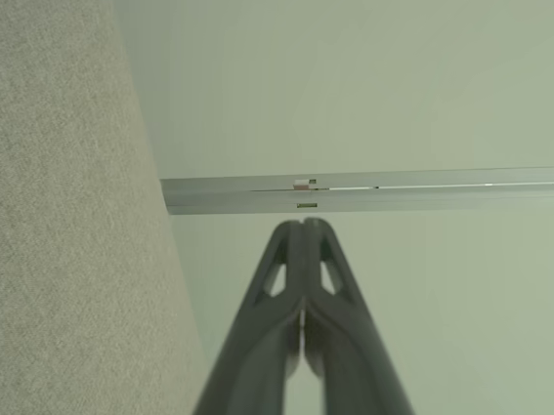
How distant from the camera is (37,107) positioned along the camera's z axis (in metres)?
0.245

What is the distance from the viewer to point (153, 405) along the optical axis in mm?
390

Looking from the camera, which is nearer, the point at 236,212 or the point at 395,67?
the point at 395,67

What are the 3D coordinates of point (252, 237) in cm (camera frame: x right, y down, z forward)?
(-4.2, 5.3, 84.4)

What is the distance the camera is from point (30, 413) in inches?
9.17

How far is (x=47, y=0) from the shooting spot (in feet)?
0.849

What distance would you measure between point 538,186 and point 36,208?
733 millimetres

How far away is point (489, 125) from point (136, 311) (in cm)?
57.5

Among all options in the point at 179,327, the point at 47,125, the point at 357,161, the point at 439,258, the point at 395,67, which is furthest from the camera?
the point at 439,258

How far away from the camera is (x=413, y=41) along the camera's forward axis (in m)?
0.643

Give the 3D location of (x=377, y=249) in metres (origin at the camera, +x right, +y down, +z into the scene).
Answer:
(0.181, 0.074, 0.845)

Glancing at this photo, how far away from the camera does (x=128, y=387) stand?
1.119 feet

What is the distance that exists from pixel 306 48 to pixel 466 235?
1.395 ft

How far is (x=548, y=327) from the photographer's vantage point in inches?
35.46

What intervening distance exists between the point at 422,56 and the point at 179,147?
391 mm

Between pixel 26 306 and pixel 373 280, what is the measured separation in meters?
0.714

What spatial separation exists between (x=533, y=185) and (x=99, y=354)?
0.693 meters

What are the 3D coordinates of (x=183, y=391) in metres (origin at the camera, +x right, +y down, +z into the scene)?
(-0.092, 0.181, 0.468)

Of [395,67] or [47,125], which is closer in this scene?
[47,125]

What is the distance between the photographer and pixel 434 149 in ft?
2.384

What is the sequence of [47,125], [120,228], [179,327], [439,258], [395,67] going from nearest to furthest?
1. [47,125]
2. [120,228]
3. [179,327]
4. [395,67]
5. [439,258]

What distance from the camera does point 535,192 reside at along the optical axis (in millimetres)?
746

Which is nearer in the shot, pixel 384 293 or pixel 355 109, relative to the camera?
pixel 355 109
